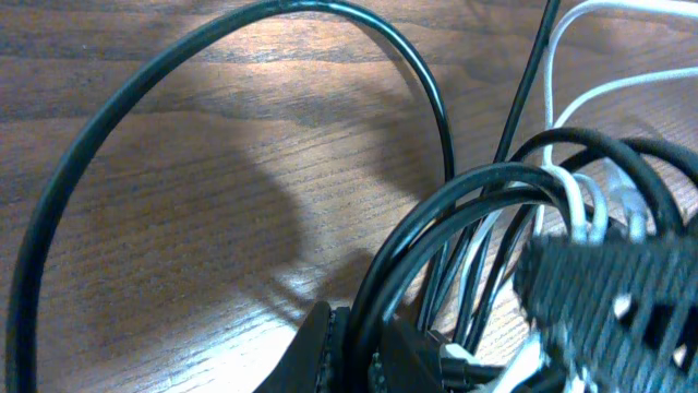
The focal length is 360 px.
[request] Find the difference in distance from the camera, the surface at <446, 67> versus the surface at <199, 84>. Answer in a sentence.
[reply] The distance from the camera to the surface at <446, 67> exceeds that to the surface at <199, 84> by 4.2 cm.
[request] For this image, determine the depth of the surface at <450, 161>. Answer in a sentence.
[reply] The surface at <450, 161> is at a depth of 14.7 cm.
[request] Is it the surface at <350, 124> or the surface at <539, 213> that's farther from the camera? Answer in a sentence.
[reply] Of the surface at <350, 124> and the surface at <539, 213>, the more distant from the viewpoint is the surface at <539, 213>.
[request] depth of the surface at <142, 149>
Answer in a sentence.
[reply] From where the picture was taken, the surface at <142, 149> is about 10.0 cm away.
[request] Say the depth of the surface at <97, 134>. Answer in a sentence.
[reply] The surface at <97, 134> lies at roughly 9.5 cm from the camera.
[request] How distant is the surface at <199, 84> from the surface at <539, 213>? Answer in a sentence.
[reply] Taking depth into account, the surface at <539, 213> and the surface at <199, 84> are 15.5 cm apart.
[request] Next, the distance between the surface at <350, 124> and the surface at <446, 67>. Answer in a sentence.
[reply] The distance of the surface at <350, 124> from the surface at <446, 67> is about 5.3 cm.
